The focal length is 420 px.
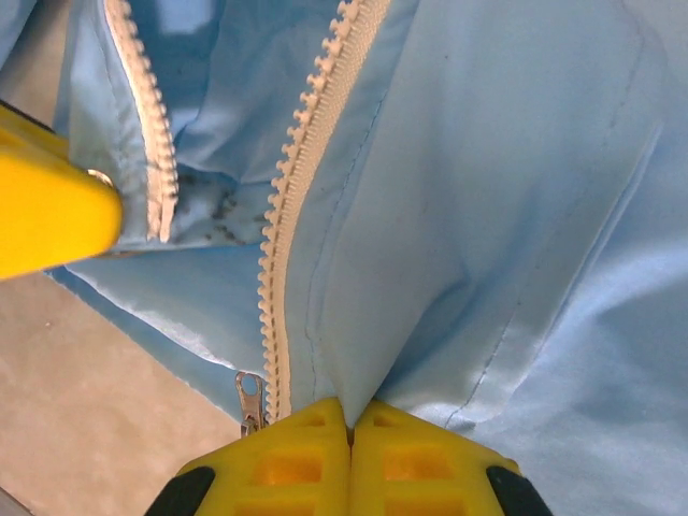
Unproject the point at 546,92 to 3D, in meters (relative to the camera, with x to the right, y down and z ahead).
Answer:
(0.058, -0.048, 0.120)

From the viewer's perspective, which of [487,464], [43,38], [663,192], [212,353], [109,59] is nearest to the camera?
[487,464]

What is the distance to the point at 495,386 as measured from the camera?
0.400ft

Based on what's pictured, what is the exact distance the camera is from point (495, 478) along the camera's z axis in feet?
0.199

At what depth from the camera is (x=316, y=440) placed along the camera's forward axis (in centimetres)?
7.2

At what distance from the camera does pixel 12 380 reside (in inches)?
8.63

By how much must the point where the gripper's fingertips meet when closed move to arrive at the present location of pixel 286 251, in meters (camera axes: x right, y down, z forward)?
(-0.017, -0.038, 0.023)

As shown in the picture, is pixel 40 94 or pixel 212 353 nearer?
pixel 212 353

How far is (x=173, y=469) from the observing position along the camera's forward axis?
194mm

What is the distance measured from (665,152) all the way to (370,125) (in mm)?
84

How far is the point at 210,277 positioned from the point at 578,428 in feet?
0.485

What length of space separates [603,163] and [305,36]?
4.63 inches

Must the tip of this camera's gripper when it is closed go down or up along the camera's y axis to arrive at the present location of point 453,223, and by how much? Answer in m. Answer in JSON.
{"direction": "up", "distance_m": 0.047}

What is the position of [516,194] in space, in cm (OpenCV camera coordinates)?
(5.1, -2.0, 12.4)

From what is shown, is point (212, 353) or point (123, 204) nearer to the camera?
point (123, 204)

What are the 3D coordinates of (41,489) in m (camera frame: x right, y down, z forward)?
(-0.154, 0.115, 0.213)

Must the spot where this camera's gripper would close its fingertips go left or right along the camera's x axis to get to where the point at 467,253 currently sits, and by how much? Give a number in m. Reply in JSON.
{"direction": "right", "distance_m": 0.036}

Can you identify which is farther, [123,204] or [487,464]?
[123,204]

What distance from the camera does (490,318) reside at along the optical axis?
12.5 centimetres

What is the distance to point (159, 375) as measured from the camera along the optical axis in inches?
7.74

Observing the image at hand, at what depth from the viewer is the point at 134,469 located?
0.653ft

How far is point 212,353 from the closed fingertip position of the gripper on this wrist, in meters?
0.096

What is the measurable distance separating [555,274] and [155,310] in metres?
0.154

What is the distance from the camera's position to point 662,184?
11.9cm

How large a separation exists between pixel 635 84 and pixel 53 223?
15.5 centimetres

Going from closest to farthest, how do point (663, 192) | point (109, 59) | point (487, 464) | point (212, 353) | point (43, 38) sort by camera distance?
point (487, 464) → point (109, 59) → point (663, 192) → point (212, 353) → point (43, 38)

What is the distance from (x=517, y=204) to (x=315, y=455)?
92mm
